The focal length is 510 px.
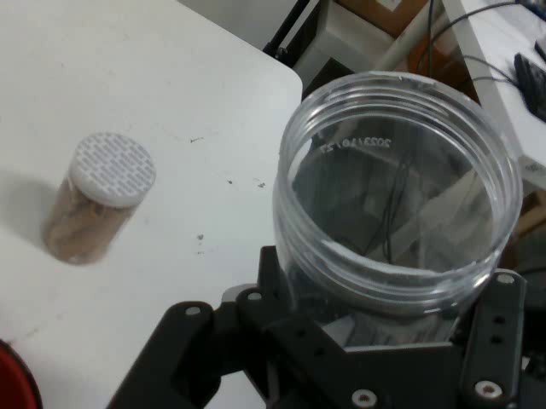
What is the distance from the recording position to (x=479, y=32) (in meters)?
0.85

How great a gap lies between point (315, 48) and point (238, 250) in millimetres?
784

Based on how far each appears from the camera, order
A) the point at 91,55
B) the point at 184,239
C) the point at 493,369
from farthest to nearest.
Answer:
the point at 91,55
the point at 184,239
the point at 493,369

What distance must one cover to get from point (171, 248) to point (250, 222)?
0.375ft

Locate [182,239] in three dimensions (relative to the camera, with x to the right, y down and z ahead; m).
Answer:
(-0.097, 0.038, 0.551)

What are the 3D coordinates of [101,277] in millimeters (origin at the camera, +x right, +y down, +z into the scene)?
(-160, 68, 480)

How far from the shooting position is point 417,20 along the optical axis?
104.9cm

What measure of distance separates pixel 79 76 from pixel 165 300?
288mm

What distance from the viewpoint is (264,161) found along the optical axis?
69.1cm

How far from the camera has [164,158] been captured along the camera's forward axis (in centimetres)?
60.1

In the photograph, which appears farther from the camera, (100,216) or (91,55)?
(91,55)

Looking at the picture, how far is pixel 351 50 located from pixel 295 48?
17.3 cm

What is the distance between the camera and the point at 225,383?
1.603 feet

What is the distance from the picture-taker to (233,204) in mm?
618

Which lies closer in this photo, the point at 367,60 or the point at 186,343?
the point at 186,343

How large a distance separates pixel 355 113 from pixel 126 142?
0.29 meters

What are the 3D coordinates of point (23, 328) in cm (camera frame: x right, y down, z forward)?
(-20.2, 10.1, 42.1)

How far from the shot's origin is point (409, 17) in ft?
4.30

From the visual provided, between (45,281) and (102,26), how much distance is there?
36.9 cm

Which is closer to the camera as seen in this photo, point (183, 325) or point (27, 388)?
point (183, 325)

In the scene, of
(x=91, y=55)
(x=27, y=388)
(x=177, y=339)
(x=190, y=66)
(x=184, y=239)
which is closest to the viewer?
(x=177, y=339)

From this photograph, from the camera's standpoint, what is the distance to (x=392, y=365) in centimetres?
11.2

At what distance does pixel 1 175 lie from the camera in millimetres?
483
